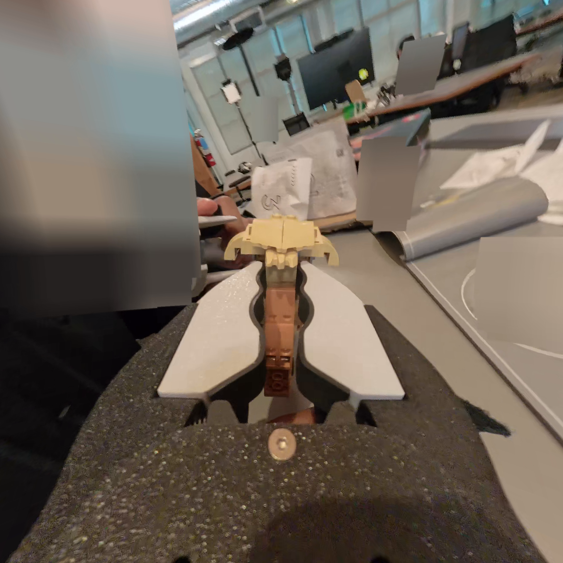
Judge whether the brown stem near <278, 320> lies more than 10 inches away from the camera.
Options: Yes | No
No

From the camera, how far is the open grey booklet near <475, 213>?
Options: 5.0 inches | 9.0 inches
9.0 inches

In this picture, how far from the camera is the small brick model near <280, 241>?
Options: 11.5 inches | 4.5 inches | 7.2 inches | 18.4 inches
4.5 inches

